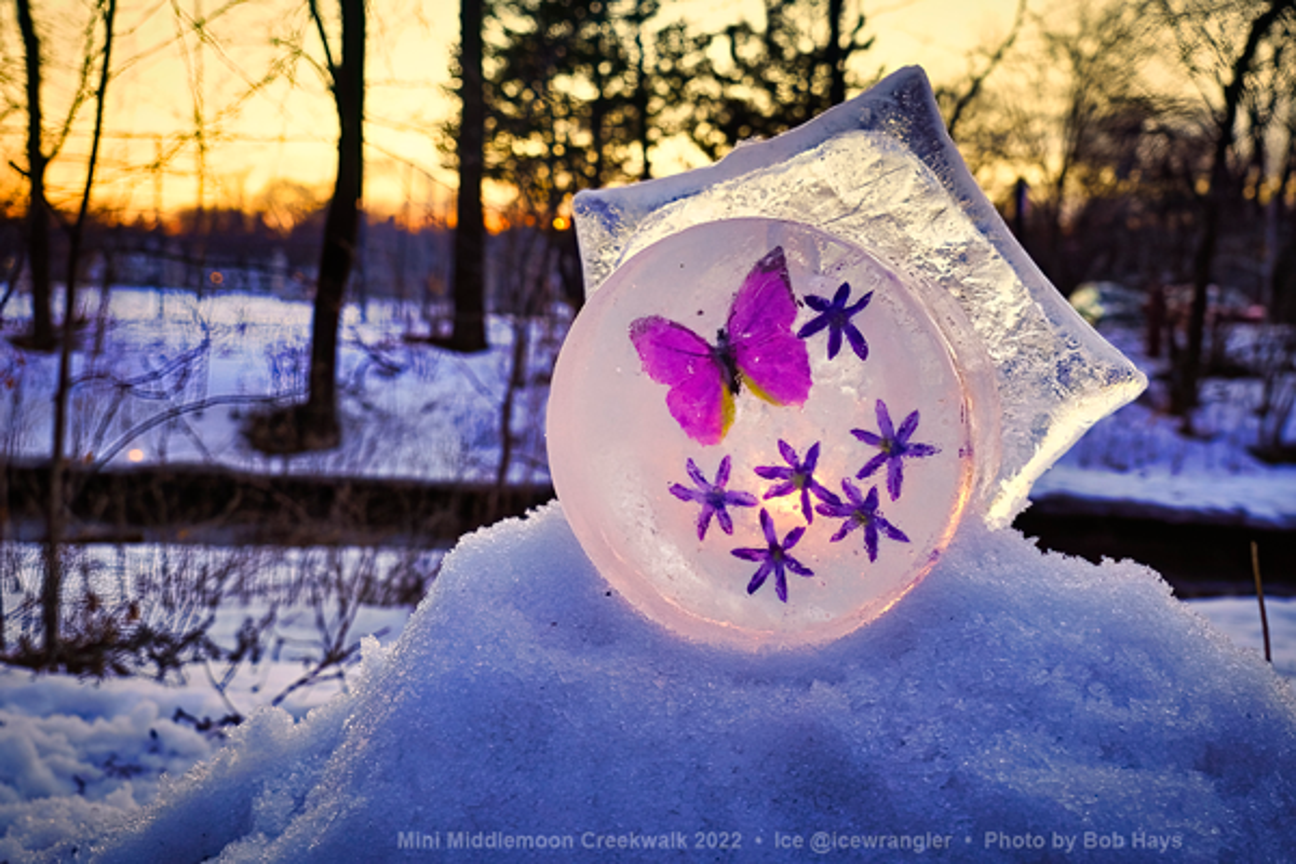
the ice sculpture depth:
45.8 centimetres
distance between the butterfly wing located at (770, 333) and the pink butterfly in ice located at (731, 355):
2.2 centimetres
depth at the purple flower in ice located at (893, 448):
45.4 centimetres
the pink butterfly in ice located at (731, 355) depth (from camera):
46.4 centimetres
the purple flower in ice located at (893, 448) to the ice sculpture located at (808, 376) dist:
5.5 centimetres
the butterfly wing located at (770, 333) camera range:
46.0 centimetres
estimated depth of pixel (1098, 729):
43.5 centimetres
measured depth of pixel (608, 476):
47.1 centimetres
